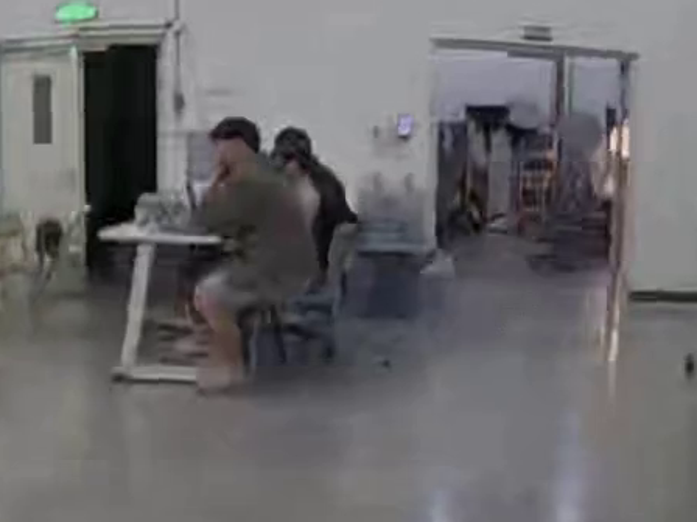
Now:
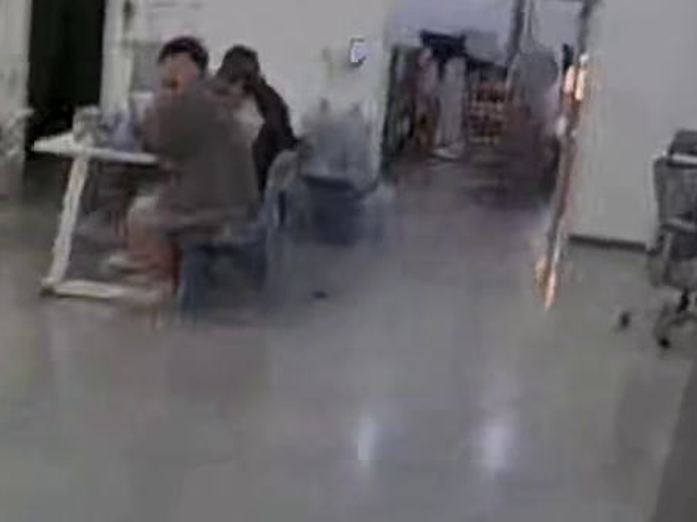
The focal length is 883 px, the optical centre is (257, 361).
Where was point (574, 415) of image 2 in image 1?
[648, 459]
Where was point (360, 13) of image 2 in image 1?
[404, 88]
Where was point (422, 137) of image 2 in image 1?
[474, 211]
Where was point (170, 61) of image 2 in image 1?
[223, 144]
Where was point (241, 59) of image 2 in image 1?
[294, 139]
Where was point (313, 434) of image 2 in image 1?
[391, 494]
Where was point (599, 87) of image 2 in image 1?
[644, 143]
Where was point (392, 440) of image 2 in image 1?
[470, 495]
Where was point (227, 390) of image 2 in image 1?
[304, 459]
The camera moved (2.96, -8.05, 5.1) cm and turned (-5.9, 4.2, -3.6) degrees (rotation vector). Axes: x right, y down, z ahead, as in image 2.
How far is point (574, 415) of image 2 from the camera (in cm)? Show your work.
Same point in image 1: (648, 459)
Lens distortion: too large to triangulate
Depth ≈ 342.3 cm
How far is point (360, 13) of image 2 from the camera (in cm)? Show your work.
Same point in image 1: (404, 88)
Lens distortion: too large to triangulate
Depth ≈ 638.6 cm
